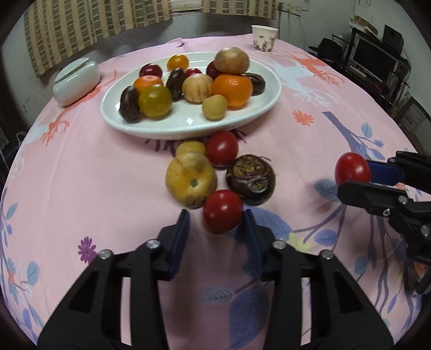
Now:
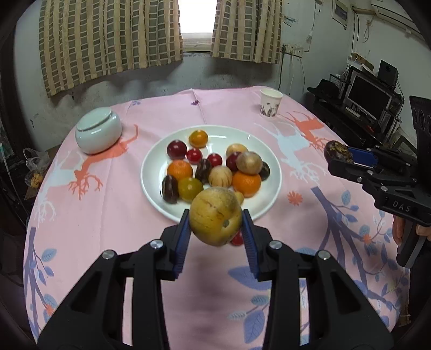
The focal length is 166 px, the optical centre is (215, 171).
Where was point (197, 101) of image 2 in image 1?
[183, 43]
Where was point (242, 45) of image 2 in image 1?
[233, 1]
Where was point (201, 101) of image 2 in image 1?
[188, 43]
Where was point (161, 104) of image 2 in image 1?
[145, 52]
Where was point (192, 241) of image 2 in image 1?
[152, 165]
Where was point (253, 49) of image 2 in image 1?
[246, 4]
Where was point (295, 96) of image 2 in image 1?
hidden
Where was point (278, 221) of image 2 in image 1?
[283, 140]
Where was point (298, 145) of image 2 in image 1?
[301, 74]
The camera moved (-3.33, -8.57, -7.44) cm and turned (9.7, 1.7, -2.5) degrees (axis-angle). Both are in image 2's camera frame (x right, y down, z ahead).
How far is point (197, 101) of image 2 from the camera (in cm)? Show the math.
In image 1: (183, 43)
Lens distortion: too large to triangulate
Depth: about 51.4 cm
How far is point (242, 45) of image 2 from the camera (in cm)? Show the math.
In image 1: (233, 1)
Lens distortion: too large to triangulate
Depth: about 72.5 cm
